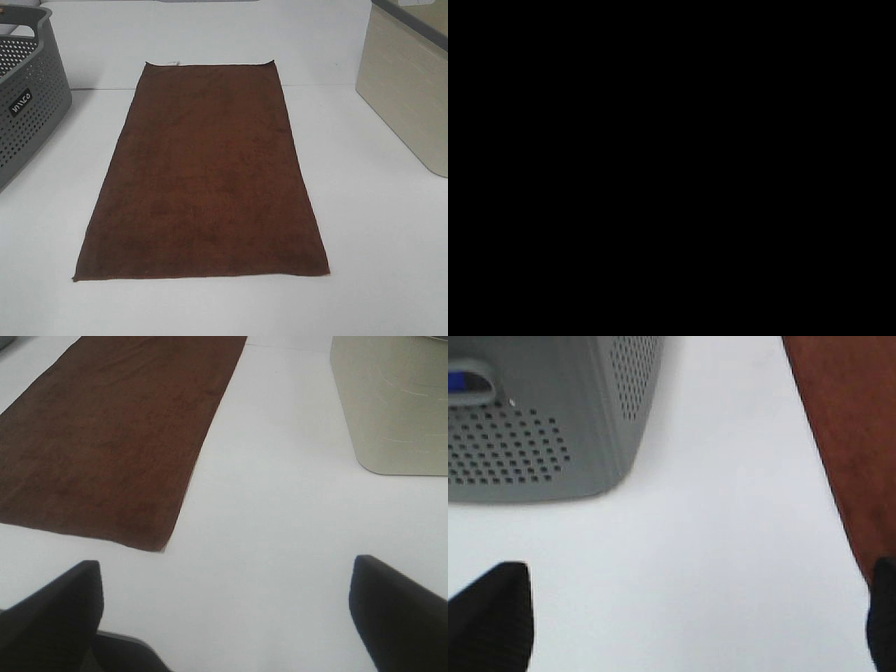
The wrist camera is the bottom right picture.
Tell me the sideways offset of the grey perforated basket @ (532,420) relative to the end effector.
11.3 centimetres left
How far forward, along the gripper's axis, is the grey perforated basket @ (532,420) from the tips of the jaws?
around 27.3 centimetres
